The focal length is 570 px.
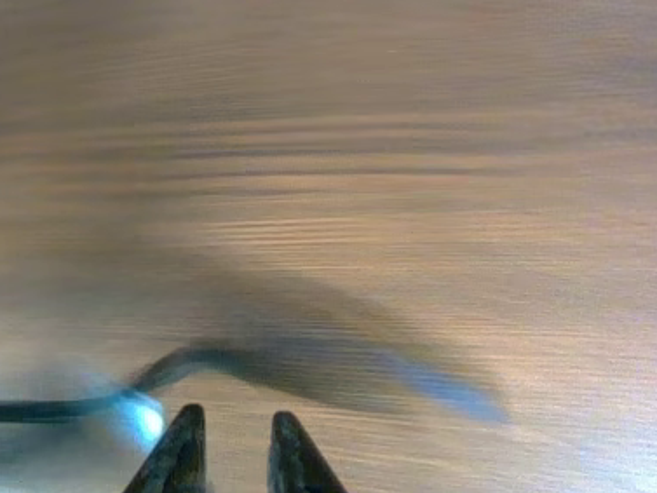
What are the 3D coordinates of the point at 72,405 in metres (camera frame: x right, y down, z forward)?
(-0.130, 0.081, 0.271)

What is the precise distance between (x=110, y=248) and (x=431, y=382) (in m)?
0.166

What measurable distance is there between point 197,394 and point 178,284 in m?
0.053

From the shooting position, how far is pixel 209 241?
0.881 feet

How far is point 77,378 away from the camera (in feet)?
0.894

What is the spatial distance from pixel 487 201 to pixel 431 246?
1.15 inches

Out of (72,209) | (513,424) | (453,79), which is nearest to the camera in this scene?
(513,424)

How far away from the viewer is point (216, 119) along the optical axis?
0.276 metres

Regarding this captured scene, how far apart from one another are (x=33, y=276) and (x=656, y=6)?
1.021ft

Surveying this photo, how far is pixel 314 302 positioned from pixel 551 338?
95mm

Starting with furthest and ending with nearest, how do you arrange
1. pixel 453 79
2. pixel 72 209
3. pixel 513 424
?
1. pixel 72 209
2. pixel 453 79
3. pixel 513 424

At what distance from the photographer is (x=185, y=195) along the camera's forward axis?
274mm

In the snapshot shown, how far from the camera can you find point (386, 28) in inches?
10.44

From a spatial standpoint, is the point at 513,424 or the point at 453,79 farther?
the point at 453,79

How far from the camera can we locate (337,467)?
245mm

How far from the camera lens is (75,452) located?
0.268 meters

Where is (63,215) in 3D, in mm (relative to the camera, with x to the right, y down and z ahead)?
(-142, -17, 286)

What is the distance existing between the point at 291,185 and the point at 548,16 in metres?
0.129

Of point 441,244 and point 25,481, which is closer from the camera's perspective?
point 441,244

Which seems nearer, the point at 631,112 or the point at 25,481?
the point at 631,112

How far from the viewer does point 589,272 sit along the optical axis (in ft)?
0.779

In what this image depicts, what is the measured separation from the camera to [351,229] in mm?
256

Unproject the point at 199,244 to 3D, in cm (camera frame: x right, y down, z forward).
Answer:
(-6.3, -0.1, 26.9)
